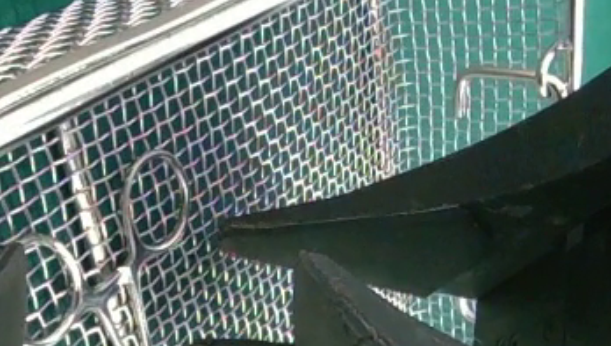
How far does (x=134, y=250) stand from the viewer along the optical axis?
0.688 ft

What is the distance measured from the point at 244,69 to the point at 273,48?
1.6 centimetres

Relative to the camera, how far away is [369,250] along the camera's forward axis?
0.686ft

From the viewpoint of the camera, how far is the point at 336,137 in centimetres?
29.5

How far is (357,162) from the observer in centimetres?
31.0

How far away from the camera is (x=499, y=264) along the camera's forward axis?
0.206 m

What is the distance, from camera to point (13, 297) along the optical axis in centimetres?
12.7

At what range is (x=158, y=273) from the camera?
0.221m

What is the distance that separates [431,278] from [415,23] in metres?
0.142

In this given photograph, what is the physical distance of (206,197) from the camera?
0.772ft

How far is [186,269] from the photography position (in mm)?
232

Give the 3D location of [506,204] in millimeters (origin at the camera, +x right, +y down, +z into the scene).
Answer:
(46, 7, 186)

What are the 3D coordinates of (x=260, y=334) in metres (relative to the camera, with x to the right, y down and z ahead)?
(-0.016, 0.057, 0.270)

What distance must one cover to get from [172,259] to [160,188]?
0.023m

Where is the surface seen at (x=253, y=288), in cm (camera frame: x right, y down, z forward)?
(-1.8, 4.0, 26.3)
